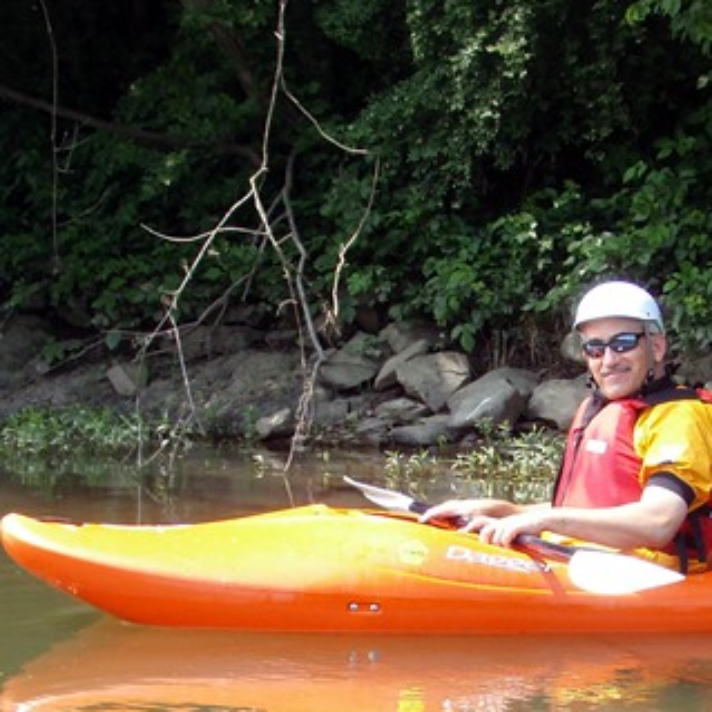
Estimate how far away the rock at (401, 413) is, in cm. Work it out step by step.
Edges: (374, 417), (423, 404)
True size: about 31.8 cm
Size in the image = sqrt((423 - 374)^2 + (417 - 404)^2) = 51 px
Focal length: about 1700 px
Depth = focal length * true size / size in the image = 1700 * 31.8 / 51 = 1060.0 cm
